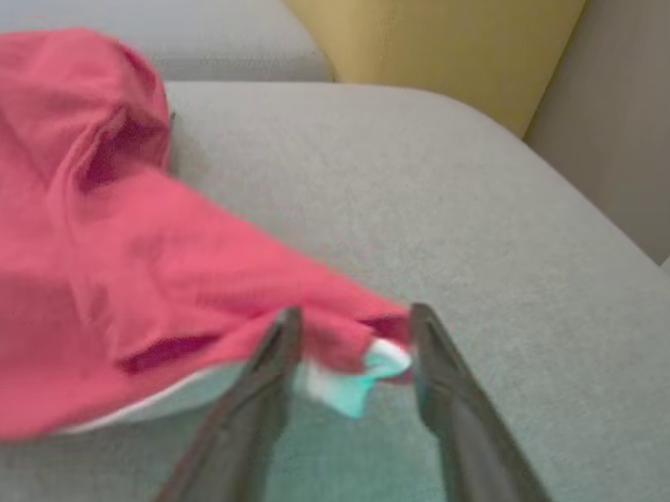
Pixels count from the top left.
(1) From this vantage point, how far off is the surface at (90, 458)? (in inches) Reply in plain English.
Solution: Measured from the camera, the surface at (90, 458) is 5.2 in away.
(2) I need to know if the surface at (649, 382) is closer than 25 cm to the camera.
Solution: yes
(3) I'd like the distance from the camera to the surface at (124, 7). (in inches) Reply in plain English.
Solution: In this image, the depth of the surface at (124, 7) is roughly 21.5 in.
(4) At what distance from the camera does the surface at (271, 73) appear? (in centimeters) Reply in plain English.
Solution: The surface at (271, 73) has a depth from the camera of 56.9 cm.
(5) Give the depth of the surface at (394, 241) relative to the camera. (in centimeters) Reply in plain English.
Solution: The surface at (394, 241) has a depth from the camera of 22.6 cm.
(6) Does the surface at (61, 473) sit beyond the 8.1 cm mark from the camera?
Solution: yes
